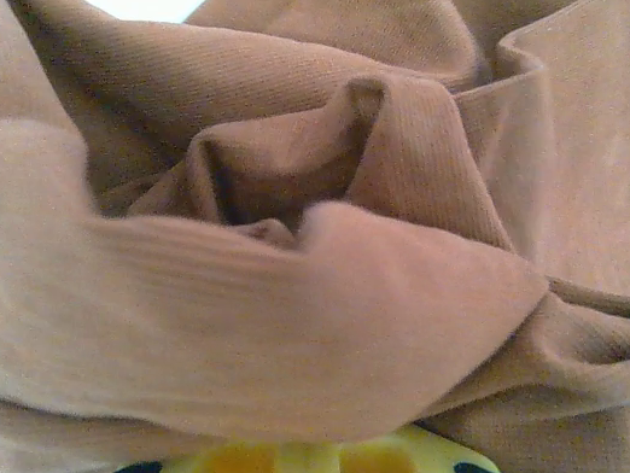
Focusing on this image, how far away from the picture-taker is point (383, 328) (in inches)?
2.15

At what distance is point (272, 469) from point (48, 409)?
3.1 centimetres

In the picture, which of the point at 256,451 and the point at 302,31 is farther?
the point at 302,31

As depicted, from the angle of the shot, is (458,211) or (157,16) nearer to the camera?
(458,211)

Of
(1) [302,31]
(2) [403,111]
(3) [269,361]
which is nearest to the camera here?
(3) [269,361]

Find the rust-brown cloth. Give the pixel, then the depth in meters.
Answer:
(289, 295), 0.053 meters

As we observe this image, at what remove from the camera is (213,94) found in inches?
3.36

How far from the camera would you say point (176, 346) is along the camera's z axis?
0.06m

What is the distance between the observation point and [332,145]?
8.4 centimetres

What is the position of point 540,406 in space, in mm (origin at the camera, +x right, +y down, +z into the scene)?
(31, 23, 66)

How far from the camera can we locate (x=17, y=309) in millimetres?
57

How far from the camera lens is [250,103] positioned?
86 mm

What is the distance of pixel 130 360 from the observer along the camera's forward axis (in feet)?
0.18

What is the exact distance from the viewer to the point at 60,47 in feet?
0.26

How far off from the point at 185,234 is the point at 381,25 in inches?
3.52

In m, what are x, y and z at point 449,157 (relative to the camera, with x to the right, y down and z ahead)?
(0.021, -0.012, 0.075)
